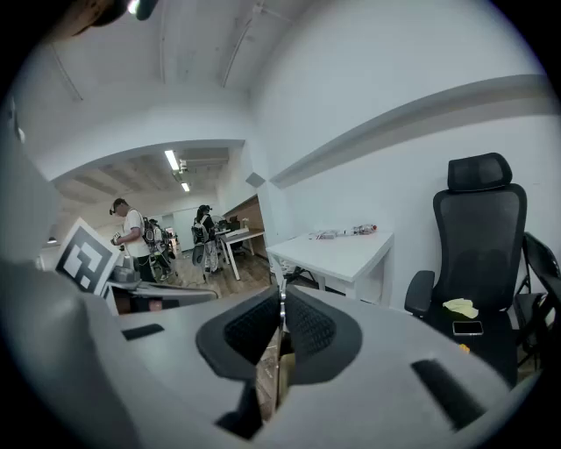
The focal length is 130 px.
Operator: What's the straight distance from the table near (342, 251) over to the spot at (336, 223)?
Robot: 0.52 metres
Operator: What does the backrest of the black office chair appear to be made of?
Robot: Mesh fabric
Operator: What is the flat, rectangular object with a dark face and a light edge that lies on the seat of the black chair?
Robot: A smartphone
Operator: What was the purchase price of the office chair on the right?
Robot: The photo cannot show its price.
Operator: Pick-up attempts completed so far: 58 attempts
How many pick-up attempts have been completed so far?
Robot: A total of 58 attempts have been completed so far.
